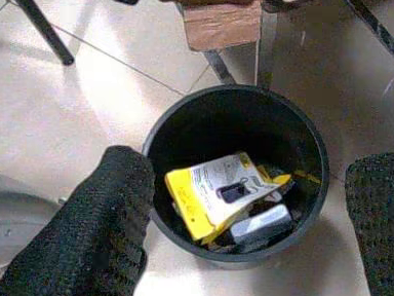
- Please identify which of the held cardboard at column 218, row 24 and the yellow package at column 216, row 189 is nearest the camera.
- the held cardboard
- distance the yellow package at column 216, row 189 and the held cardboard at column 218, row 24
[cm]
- 36.8 centimeters
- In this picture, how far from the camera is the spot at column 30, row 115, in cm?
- 90.5 centimeters
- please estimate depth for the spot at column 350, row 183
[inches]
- 3.9 inches
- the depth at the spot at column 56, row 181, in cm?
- 83.3 centimeters
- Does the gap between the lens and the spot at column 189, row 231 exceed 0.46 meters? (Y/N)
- Y
